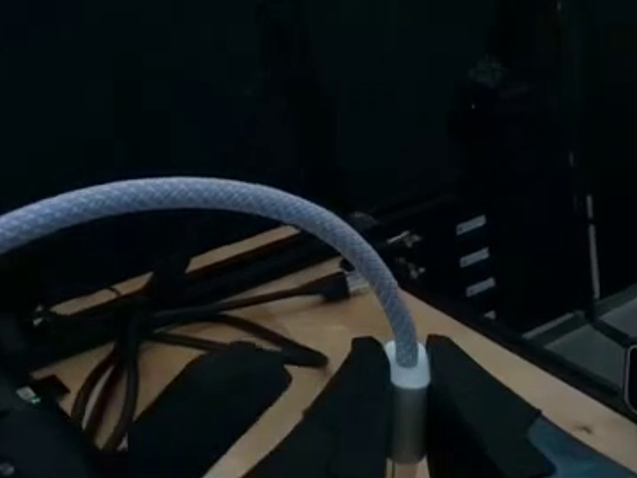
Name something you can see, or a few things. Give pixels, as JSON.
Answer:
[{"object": "USB", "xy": [157, 194]}]

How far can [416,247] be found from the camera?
72.3cm

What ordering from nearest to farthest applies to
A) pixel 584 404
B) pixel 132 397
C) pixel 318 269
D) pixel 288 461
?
pixel 288 461
pixel 584 404
pixel 132 397
pixel 318 269

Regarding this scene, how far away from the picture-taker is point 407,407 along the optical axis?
3.48 inches

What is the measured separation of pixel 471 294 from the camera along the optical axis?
30.28 inches

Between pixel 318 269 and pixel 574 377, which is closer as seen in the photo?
pixel 574 377

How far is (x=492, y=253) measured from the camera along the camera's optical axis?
2.524 feet

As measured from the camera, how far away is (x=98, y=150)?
2.386 feet

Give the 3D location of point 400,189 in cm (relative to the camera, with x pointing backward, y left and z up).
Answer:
(-75.6, -10.8, 6.5)

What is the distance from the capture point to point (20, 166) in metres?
0.699

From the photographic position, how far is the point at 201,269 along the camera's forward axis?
2.223 ft

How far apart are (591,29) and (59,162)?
1.650 m

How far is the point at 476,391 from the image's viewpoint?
0.259ft

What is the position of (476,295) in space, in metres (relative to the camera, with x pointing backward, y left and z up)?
(-0.772, -0.215, -0.078)

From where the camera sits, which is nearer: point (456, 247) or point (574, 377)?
point (574, 377)

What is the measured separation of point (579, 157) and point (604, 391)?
1.670 metres

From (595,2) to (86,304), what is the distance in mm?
1738

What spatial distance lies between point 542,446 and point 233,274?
60.5 centimetres
